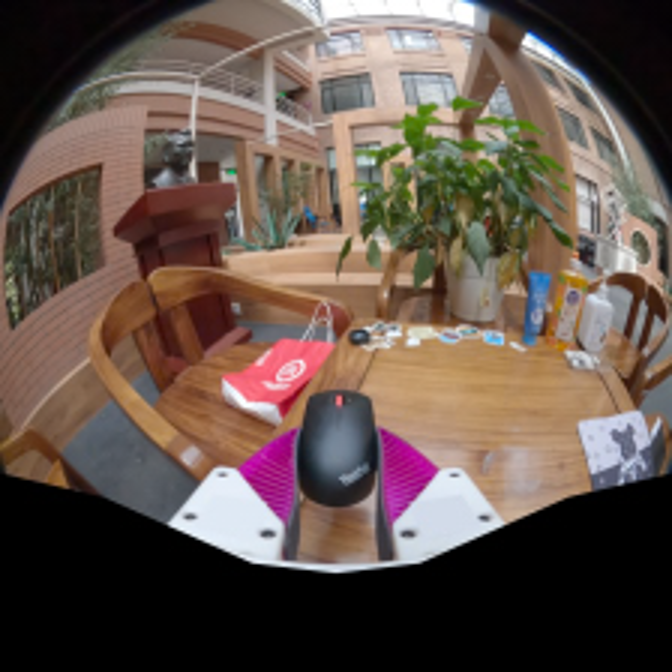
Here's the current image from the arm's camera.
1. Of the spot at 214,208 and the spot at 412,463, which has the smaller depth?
the spot at 412,463
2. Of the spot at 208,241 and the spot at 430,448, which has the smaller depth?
the spot at 430,448
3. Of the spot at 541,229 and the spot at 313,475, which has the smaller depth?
the spot at 313,475
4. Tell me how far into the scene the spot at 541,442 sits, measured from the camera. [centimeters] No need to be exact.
around 25 centimeters
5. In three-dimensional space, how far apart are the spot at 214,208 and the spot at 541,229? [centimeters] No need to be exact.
around 198 centimeters
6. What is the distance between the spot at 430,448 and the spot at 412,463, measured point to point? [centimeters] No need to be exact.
around 21 centimeters
